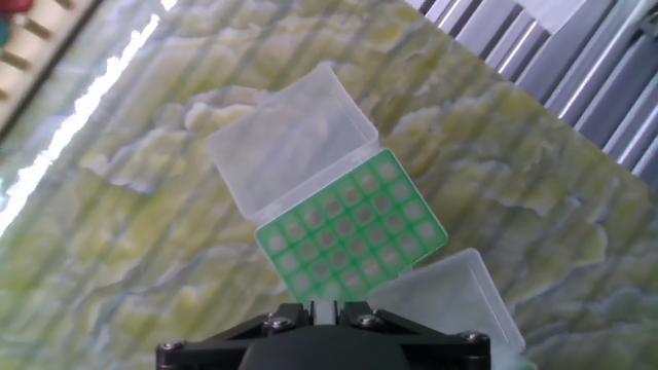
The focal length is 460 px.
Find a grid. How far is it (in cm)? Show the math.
Position in the image: (360, 231)
Endpoints: (283, 280), (419, 194)
Size in pixels = √((419 − 283)² + (280 − 194)²) = 161 px
Real size ≈ 12.0 cm
Depth = focal length × real size ÷ size in pixels = 460 × 12.0 ÷ 161 = 34.3 cm
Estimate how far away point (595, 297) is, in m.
0.490
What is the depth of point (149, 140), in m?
0.479
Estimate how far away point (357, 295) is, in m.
0.347
